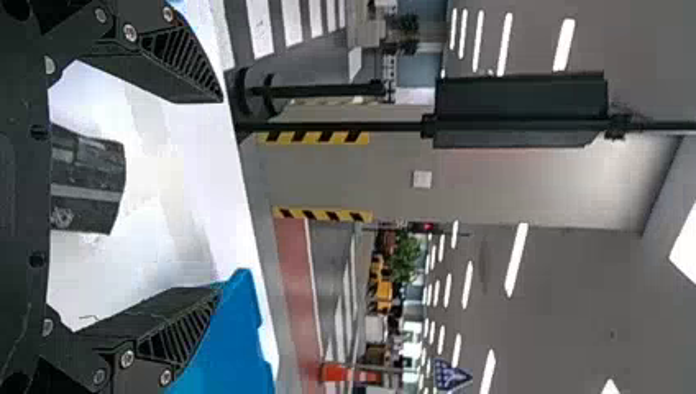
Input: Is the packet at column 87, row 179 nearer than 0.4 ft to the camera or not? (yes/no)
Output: no
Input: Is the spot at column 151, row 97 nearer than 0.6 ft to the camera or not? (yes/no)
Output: no
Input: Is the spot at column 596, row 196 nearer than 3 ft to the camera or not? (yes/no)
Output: no
